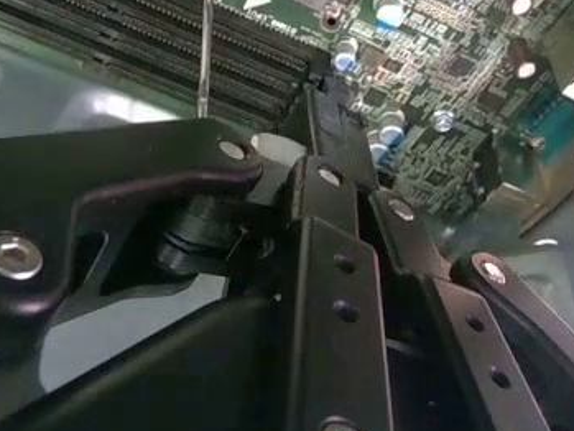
Q1. Pixel [198, 334] or pixel [462, 242], which one's closer?
A1. Pixel [198, 334], by the look of it.

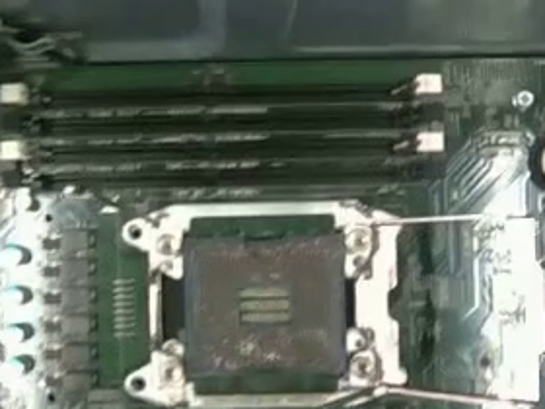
Q2. Pixel [538, 6] or the socket at [263, 302], which one's closer?
A2. Pixel [538, 6], by the look of it.

